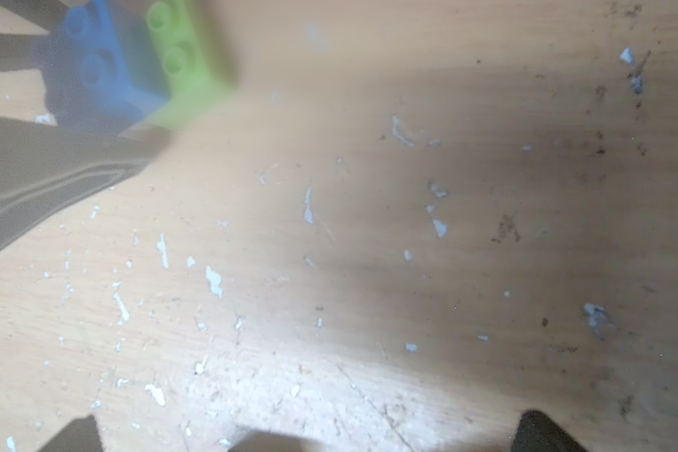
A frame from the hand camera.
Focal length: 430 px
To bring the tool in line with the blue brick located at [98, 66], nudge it left.
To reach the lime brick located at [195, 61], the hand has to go left.
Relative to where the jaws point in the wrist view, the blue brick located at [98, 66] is 60 mm up.
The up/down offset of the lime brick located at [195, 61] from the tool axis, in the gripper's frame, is 60 mm up.
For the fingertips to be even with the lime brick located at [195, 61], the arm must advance 84 mm.
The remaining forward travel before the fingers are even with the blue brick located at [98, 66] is 75 mm.
